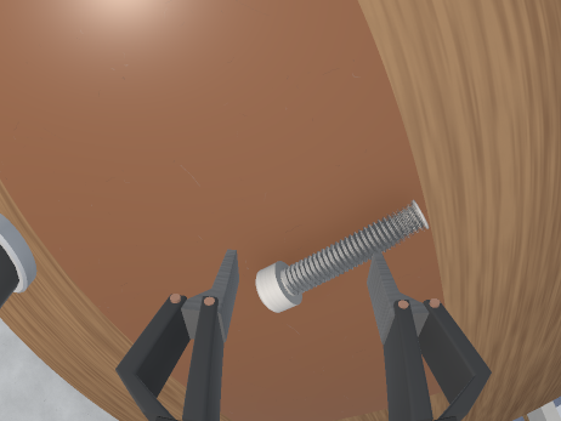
Prompt: Forward distance along the approach axis, fingertips to point [186, 21]? Round it.
Response: 4 centimeters.

Prompt: How far forward along the tool axis does point [158, 178] sit relative to the gripper's fingertips? Round it.
Response: 4 centimeters.

Prompt: How far sideways must you move the gripper to be aligned with the bolt? Round it.
Response: Right by 2 centimeters.

Prompt: Would the hand remain short of the bolt following a 4 centimeters forward move along its axis? Write 1 for yes and 0 for no.
Response: 0

Prompt: How far ahead of the fingertips is point [328, 172], measured along the gripper's pointing direction? Round it.
Response: 4 centimeters.

Prompt: How far should the hand move laterally to line up with point [186, 21]? Round it.
Response: Left by 6 centimeters.

